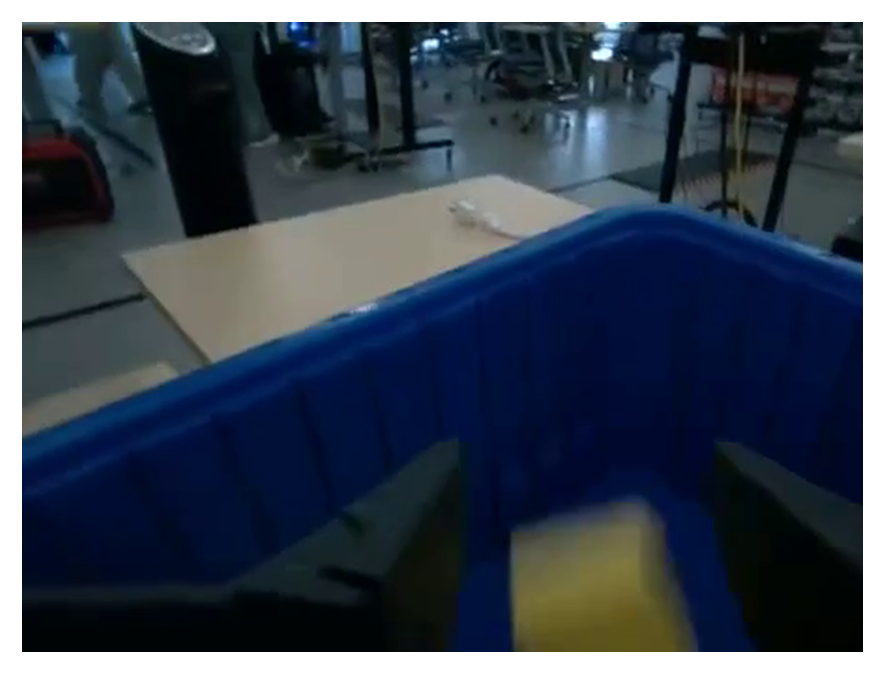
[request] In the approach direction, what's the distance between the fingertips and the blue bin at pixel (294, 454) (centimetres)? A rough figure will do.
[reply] 14
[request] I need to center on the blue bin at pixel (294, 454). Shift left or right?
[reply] left
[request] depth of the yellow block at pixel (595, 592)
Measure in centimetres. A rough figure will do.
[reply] 9
